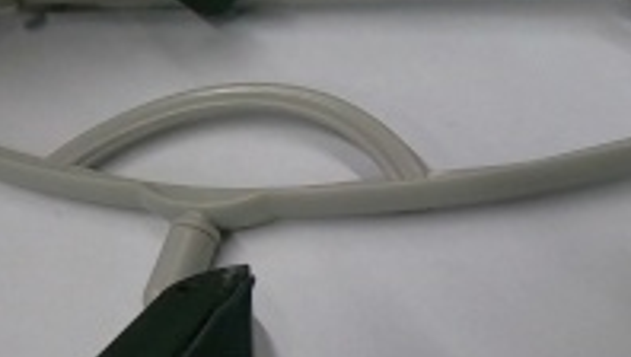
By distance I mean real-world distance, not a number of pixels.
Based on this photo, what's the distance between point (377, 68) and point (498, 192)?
~70 mm.
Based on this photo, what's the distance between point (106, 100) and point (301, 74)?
~70 mm.
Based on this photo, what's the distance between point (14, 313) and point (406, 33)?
~149 mm.
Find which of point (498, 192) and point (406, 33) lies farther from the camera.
Point (406, 33).
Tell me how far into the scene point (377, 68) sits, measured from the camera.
~232 mm.
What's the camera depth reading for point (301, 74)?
~241 mm.
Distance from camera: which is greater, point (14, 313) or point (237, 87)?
Point (237, 87).
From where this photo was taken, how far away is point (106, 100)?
~258 mm.
